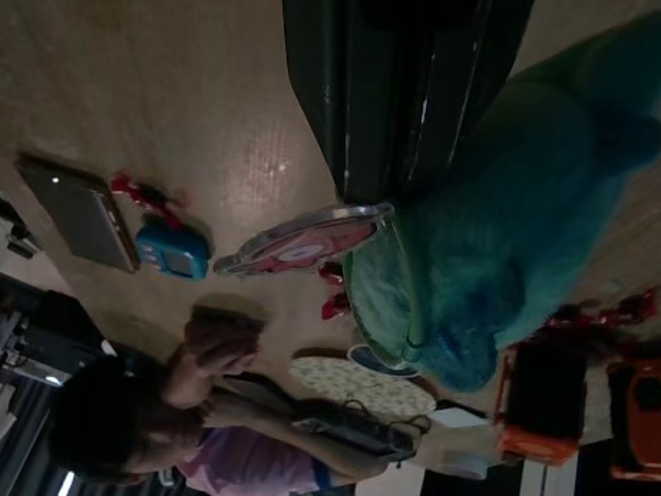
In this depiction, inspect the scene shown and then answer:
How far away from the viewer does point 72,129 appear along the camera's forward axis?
395 millimetres

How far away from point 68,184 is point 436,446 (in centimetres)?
68.5

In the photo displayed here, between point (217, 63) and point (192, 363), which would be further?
point (192, 363)

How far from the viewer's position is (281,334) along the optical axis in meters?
0.641

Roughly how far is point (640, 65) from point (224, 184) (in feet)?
1.036

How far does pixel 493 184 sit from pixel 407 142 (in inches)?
0.75

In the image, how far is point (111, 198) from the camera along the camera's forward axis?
46.3 cm

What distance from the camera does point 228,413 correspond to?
36.66 inches

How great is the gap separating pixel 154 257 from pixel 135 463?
54.2 cm

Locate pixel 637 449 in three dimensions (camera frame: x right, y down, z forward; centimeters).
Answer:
(21.7, 14.3, 39.8)

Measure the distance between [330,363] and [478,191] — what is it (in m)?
0.588

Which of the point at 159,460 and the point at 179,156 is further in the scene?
the point at 159,460

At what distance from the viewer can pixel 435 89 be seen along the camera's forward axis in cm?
7.2

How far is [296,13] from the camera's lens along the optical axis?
71 millimetres

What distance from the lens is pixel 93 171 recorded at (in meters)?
0.436

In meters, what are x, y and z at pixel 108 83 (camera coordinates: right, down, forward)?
(-0.129, -0.095, 0.342)

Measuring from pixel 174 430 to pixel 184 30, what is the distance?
756 mm

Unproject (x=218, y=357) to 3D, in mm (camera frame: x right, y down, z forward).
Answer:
(-121, 118, 614)

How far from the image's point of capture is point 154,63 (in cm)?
31.6

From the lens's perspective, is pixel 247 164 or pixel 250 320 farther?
pixel 250 320

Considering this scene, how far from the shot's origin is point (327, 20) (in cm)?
6.8

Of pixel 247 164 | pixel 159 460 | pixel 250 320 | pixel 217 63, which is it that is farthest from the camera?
pixel 159 460

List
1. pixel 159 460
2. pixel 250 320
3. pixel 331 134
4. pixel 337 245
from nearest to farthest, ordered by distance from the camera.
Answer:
pixel 331 134 → pixel 337 245 → pixel 250 320 → pixel 159 460
